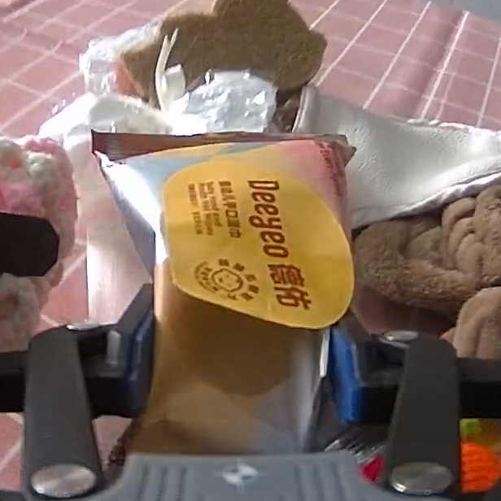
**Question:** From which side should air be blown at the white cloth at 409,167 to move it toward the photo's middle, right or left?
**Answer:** right

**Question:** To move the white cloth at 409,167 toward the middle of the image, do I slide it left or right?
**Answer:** left

